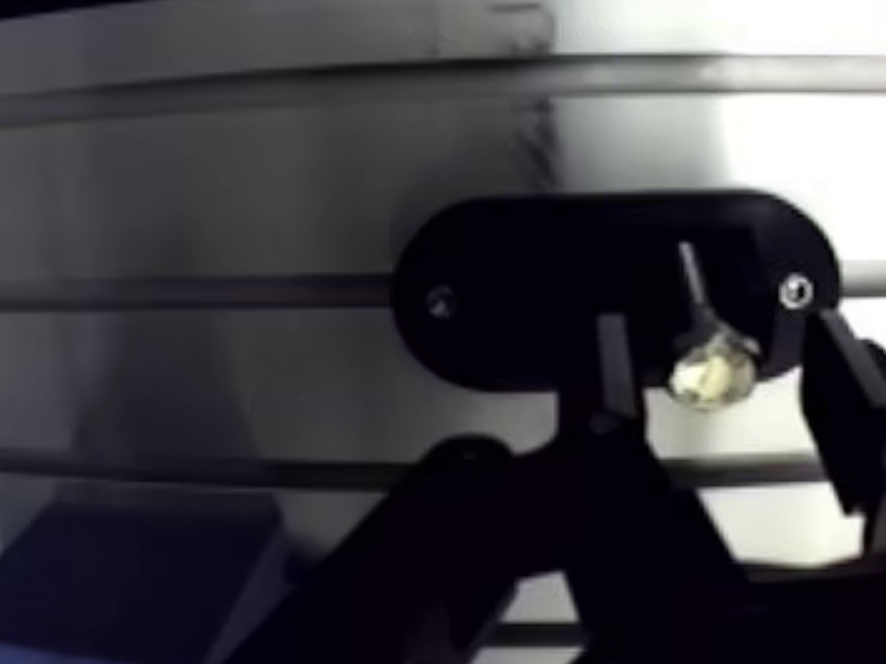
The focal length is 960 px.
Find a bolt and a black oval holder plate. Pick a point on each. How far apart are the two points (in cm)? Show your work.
Bolt: pixel (794, 278), depth ≈ 21.5 cm
Black oval holder plate: pixel (522, 263), depth ≈ 21.9 cm
Difference across the image ≈ 6.2 cm
Depth difference = 21.9 − 21.5 = 0.4 cm
Total distance = √(difference across the image² + depth difference²) = √(6.2² + 0.4²) = 6.2 cm
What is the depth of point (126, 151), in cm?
22.2
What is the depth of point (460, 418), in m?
0.237
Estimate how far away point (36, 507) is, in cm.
24.7
